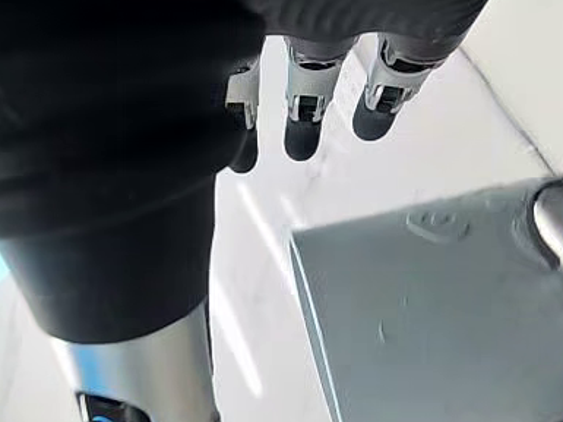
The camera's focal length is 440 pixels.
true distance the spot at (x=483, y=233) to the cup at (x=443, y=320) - 21 mm
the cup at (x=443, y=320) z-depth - 98 mm
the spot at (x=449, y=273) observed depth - 100 mm
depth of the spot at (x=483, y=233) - 104 mm
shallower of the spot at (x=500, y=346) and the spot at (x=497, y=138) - The spot at (x=500, y=346)
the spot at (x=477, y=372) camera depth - 98 mm
